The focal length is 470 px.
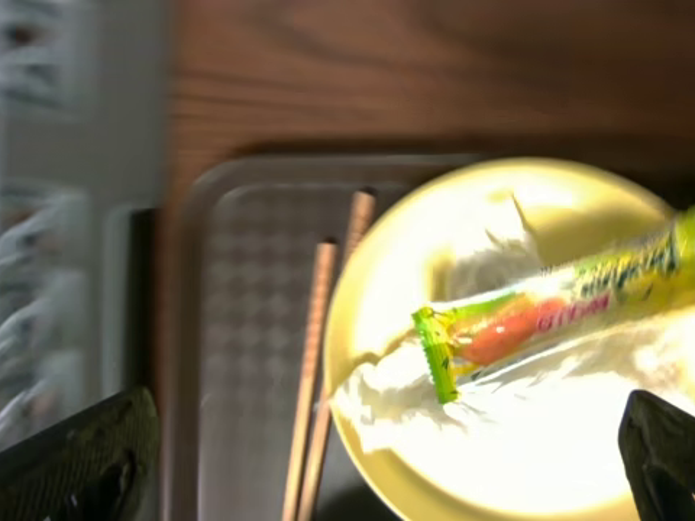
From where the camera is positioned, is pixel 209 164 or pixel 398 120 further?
pixel 209 164

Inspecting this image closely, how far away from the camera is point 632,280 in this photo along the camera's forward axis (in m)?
0.185

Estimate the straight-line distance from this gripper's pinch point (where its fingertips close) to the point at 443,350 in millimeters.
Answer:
122

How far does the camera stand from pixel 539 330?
19.8 centimetres

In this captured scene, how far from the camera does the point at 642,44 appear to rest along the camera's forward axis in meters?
0.212

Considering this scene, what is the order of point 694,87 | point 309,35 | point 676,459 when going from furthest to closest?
point 309,35, point 694,87, point 676,459

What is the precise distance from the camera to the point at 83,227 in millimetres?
248

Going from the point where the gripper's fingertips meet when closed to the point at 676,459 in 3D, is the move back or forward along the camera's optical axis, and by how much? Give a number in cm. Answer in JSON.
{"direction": "back", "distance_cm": 1.9}

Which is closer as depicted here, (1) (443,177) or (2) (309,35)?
(1) (443,177)

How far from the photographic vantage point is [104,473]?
0.262ft

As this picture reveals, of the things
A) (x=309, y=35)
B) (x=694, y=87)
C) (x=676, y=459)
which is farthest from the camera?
(x=309, y=35)

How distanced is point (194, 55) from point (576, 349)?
272mm

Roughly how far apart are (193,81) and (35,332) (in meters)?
0.163

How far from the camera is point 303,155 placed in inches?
10.46

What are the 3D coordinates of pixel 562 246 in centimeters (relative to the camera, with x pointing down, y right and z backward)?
(-0.7, 10.2, -21.5)

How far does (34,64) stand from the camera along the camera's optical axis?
0.222 metres

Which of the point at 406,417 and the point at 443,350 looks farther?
the point at 406,417

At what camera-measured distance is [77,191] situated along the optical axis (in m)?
0.244

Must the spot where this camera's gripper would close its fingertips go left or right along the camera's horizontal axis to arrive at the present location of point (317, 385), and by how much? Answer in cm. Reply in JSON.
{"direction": "left", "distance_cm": 2.3}

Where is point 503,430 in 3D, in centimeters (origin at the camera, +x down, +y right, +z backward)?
(8.5, 7.8, -22.9)

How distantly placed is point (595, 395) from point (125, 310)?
25.4cm

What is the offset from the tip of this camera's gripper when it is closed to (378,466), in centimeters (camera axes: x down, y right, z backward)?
(7.0, 0.9, -14.3)

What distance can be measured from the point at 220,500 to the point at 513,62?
29.1 cm

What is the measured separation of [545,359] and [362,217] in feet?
0.378

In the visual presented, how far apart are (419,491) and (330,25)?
0.254m

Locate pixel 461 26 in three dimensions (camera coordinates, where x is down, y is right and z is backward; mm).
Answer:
(-122, 59, -239)

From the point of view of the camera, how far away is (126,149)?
0.269m
